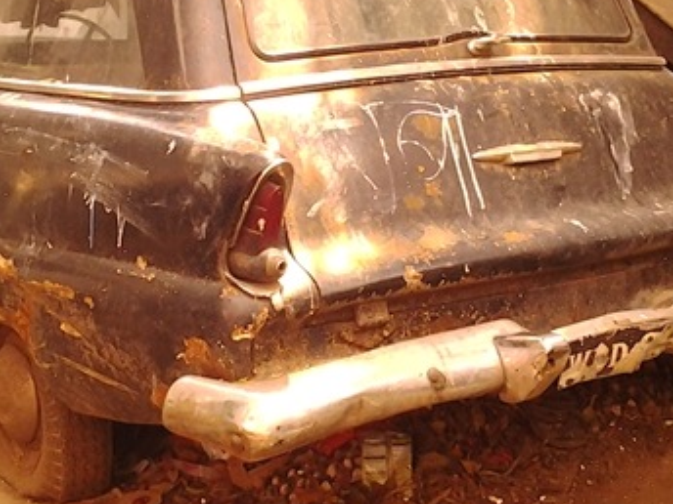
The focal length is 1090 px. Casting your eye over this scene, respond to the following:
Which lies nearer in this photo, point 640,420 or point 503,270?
point 503,270

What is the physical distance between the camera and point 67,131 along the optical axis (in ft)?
9.43

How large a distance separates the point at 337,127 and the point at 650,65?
1.36 meters

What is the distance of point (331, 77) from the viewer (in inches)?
112

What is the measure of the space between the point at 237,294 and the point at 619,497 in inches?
56.4

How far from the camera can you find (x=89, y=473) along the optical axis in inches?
129

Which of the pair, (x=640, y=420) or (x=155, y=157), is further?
(x=640, y=420)

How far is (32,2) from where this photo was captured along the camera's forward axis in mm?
3256

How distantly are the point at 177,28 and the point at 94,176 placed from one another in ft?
1.42

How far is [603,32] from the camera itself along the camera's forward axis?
3.55 meters

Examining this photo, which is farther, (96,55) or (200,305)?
(96,55)

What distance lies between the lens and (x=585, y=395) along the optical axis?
3689mm

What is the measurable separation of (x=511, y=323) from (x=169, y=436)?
1394 mm

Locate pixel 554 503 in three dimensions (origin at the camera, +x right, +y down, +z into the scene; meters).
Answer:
(0.63, 0.72, 3.23)

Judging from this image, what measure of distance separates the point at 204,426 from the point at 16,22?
1566 mm

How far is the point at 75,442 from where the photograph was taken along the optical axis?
320cm

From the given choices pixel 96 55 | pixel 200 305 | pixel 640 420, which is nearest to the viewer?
pixel 200 305

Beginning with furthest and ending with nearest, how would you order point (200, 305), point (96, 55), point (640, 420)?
point (640, 420) > point (96, 55) > point (200, 305)

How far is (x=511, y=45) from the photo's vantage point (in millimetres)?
3236

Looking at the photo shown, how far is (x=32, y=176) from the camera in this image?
9.68 ft

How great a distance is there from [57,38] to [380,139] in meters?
1.05

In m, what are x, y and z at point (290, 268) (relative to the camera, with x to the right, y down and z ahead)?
(-0.11, 0.04, 2.54)

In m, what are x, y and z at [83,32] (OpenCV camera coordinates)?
(-0.73, -0.63, 3.07)
